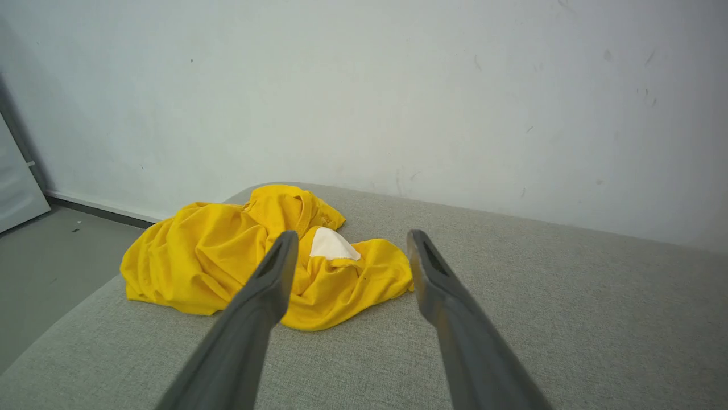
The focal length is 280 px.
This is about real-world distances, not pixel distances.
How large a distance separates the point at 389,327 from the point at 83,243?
4.102ft

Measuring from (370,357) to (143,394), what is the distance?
18.5cm

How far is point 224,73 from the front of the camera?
659 millimetres

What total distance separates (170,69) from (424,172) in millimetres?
684

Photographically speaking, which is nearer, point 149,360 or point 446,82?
point 149,360

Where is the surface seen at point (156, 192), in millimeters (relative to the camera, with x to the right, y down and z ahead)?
(-691, -17, 931)

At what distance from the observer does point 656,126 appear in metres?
0.458

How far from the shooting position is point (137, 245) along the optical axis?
0.320m

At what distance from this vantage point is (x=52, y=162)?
41.29 inches

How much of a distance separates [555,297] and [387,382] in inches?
7.88

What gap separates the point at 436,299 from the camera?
3.06 inches

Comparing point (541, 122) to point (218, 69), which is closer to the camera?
point (541, 122)

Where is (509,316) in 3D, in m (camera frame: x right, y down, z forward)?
(0.140, 0.114, 0.266)

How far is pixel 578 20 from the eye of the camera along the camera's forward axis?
432mm

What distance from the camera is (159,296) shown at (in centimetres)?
27.2

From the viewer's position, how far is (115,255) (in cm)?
91.6

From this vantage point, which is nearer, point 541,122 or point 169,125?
point 541,122

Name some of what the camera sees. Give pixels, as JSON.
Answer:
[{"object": "pale panel", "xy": [17, 183]}]
